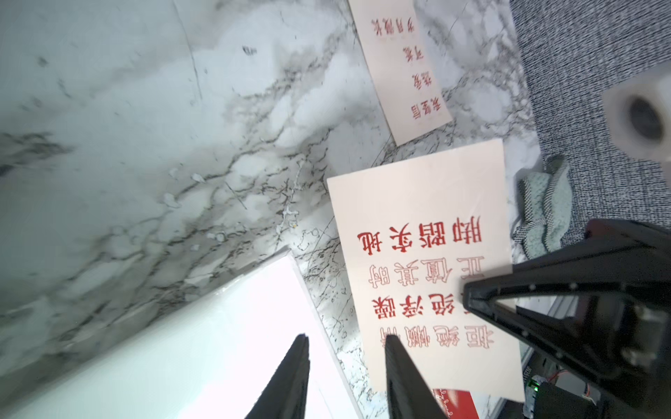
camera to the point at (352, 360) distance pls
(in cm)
The depth of the point at (352, 360) is 18.6 cm.
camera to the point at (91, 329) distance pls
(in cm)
The depth of the point at (91, 329) is 11.1 cm.
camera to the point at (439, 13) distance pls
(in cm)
The depth of the point at (439, 13) is 26.5 cm.
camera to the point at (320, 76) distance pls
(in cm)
The depth of the point at (320, 76) is 18.2 cm.
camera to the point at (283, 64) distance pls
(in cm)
The depth of the point at (283, 64) is 16.7 cm.
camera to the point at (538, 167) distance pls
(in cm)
The depth of the point at (538, 167) is 39.1 cm.
